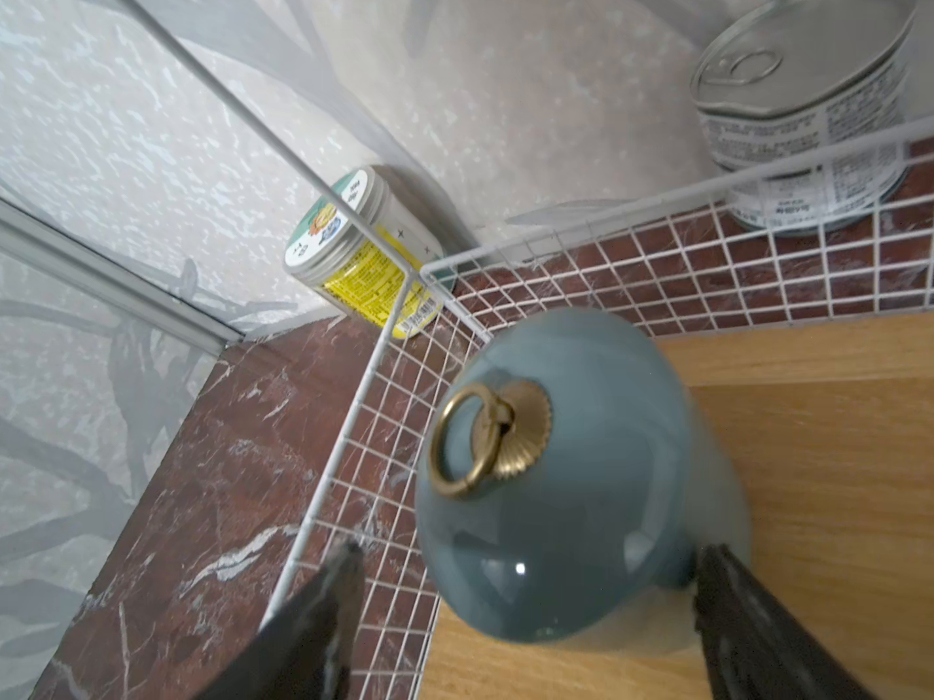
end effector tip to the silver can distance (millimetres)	175
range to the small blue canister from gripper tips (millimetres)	21
